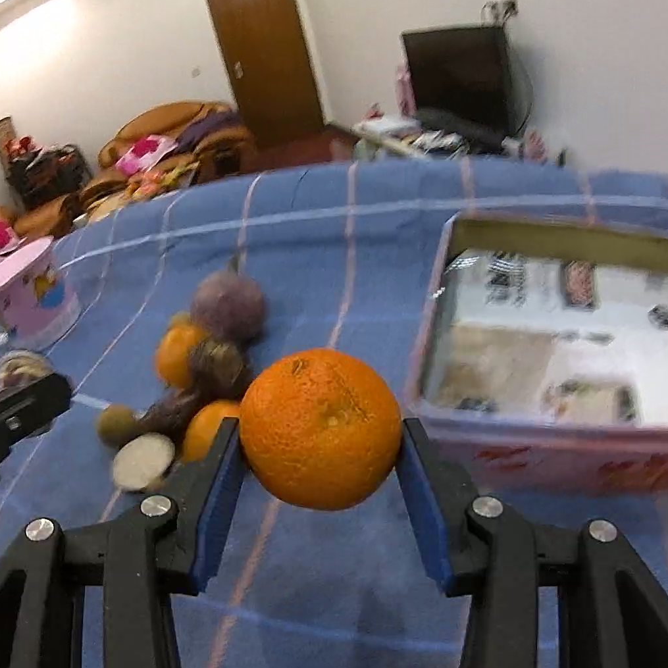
The breadth of the big orange at pixel 318,416 is about 4 cm.
Depth comparison of the big orange at pixel 318,416 and the pink mug: the farther is the pink mug.
